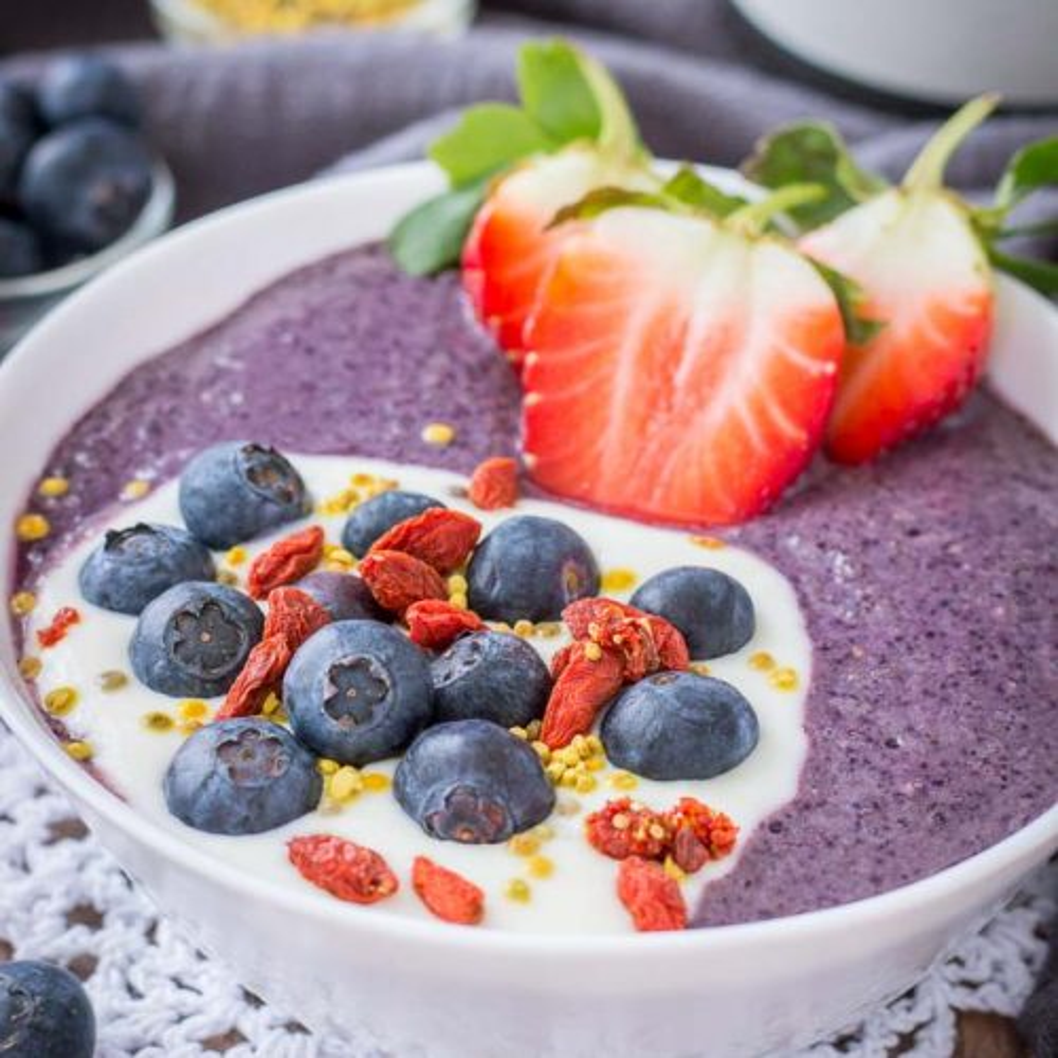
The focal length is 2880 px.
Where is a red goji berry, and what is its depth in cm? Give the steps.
Position in the image: (434, 538)
Edges: (371, 546), (479, 536)
Apparent size = √((479 - 371)² + (546 - 536)²) = 108 px
Physical size ≈ 1.1 cm
Distance from the camera = focal length · physical size / apparent size = 2880 · 1.1 / 108 = 29.3 cm
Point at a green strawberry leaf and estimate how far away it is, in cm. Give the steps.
Position in the image: (811, 168)
Edges: (758, 144), (868, 197)
Apparent size = √((868 - 758)² + (197 - 144)²) = 122 px
Physical size ≈ 1.5 cm
Distance from the camera = focal length · physical size / apparent size = 2880 · 1.5 / 122 = 35.4 cm
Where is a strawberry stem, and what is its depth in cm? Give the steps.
Position in the image: (946, 142)
Edges: (908, 189), (989, 94)
Apparent size = √((989 - 908)² + (189 - 94)²) = 125 px
Physical size ≈ 1.5 cm
Distance from the camera = focal length · physical size / apparent size = 2880 · 1.5 / 125 = 34.6 cm
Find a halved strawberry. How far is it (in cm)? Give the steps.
Position in the image: (680, 367)
Edges: (532, 468), (815, 274)
Apparent size = √((815 - 532)² + (468 - 274)²) = 343 px
Physical size ≈ 3.9 cm
Distance from the camera = focal length · physical size / apparent size = 2880 · 3.9 / 343 = 32.7 cm
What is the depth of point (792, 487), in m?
0.332
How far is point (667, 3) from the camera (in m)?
0.467
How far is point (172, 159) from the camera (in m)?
0.446
